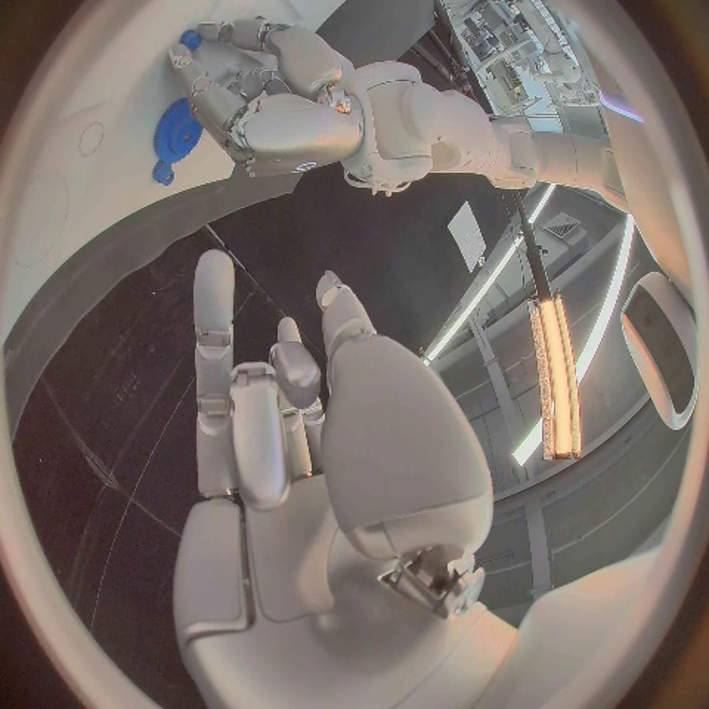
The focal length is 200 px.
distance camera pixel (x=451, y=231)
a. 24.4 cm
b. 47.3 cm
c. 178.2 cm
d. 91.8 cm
d
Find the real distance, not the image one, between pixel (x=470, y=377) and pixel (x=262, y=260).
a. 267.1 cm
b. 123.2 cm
a
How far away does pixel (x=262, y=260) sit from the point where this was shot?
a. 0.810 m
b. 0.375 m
a
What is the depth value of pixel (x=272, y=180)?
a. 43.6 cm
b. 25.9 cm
a
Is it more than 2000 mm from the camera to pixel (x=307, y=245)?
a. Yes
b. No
b
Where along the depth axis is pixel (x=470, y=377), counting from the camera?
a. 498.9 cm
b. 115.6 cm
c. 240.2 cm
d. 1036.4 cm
c
